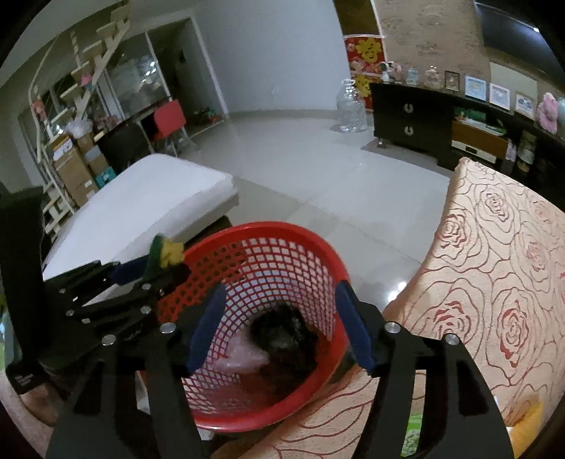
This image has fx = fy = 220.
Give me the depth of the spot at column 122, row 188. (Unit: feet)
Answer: 2.1 feet
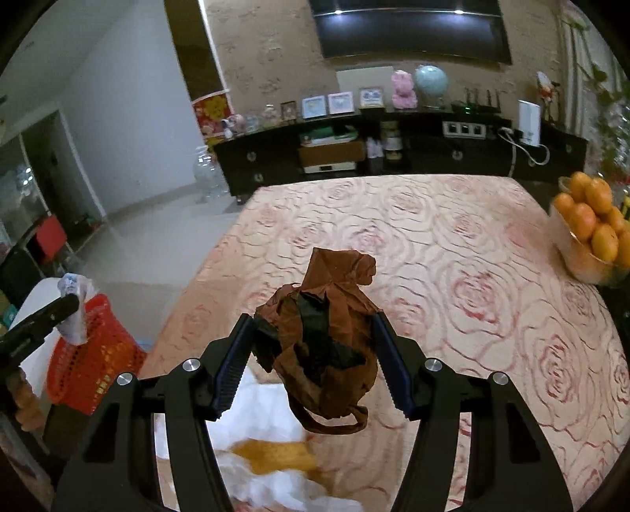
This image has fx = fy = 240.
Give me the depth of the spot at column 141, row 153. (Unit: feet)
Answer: 6.1 feet
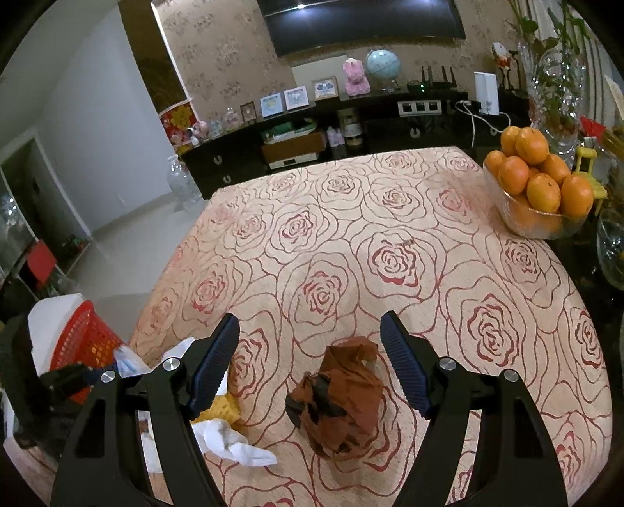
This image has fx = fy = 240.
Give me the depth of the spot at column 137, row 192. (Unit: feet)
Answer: 6.6 feet
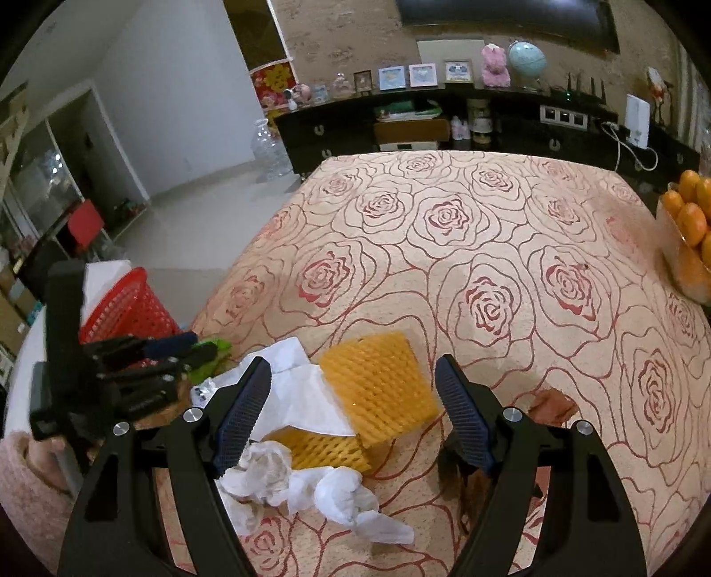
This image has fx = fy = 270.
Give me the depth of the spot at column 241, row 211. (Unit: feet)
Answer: 4.9 feet
